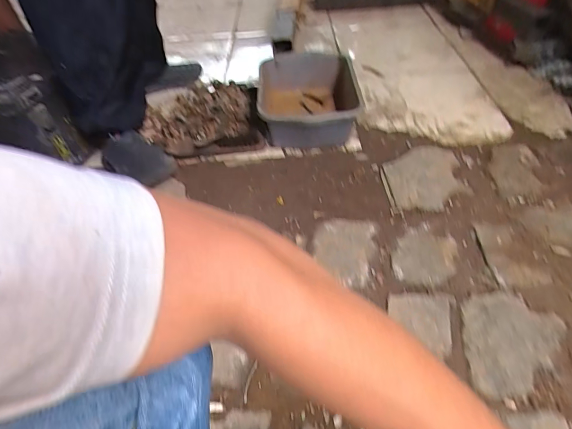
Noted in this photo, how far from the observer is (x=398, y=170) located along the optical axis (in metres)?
0.864

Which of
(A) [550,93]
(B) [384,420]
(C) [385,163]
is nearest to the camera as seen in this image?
(B) [384,420]

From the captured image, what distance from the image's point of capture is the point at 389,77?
1.185 metres

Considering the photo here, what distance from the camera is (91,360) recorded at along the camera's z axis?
4.81 inches

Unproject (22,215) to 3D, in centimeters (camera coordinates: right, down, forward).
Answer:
(-8.5, 0.0, 12.1)

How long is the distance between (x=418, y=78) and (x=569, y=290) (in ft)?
2.517

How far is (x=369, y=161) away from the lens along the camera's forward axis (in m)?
0.921

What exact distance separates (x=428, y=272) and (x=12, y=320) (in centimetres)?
66.4

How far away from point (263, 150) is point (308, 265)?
804 millimetres

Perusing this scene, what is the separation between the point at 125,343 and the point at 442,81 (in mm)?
1194

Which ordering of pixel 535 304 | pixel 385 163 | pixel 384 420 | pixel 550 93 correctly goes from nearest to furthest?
pixel 384 420
pixel 535 304
pixel 385 163
pixel 550 93

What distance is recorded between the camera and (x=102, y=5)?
718mm

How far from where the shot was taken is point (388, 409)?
0.600 ft

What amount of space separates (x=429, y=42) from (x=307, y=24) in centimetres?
49.2

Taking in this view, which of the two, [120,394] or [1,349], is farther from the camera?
[120,394]

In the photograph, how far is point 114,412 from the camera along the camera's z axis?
0.157 m

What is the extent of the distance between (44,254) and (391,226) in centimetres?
71.1

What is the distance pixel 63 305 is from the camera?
0.118 m

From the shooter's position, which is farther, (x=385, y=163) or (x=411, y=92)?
(x=411, y=92)

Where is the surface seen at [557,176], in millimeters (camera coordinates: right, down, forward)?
(578, -81, 798)

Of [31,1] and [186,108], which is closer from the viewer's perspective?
[31,1]

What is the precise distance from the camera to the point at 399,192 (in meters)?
0.823

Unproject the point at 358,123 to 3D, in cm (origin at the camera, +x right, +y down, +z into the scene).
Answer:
(20.4, -25.8, 105.7)
